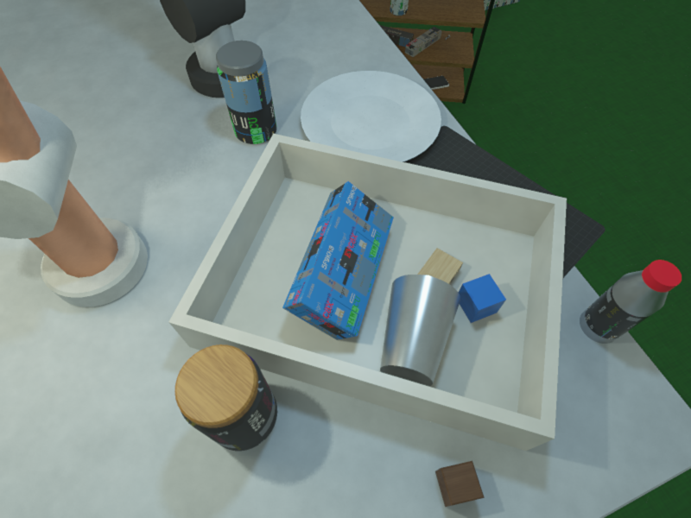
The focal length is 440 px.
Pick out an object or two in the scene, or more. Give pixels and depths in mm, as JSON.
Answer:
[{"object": "box", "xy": [340, 263], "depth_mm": 515}, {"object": "bottle", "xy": [629, 301], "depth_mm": 460}, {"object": "cube", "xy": [480, 298], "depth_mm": 521}, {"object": "plate", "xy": [372, 115], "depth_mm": 742}]

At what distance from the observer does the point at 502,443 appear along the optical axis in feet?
1.554

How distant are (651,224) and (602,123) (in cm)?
52.9

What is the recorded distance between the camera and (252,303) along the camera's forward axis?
0.558 meters

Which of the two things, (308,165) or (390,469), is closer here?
(390,469)

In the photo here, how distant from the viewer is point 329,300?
19.34 inches

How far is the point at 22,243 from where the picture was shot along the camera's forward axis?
609 millimetres

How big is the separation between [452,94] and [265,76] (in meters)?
1.498

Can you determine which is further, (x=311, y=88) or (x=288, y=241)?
(x=311, y=88)

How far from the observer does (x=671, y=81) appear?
78.97 inches

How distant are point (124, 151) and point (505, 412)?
2.174 ft

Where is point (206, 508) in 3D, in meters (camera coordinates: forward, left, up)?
(0.442, 0.141, -0.252)

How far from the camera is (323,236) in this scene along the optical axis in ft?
1.707

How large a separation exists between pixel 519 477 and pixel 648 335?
1175mm

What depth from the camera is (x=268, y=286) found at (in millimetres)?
571

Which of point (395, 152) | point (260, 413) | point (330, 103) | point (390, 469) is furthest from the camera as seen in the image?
point (330, 103)

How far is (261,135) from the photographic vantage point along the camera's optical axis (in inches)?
27.29

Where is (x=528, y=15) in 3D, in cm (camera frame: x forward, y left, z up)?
(228.4, -95.3, 126.8)
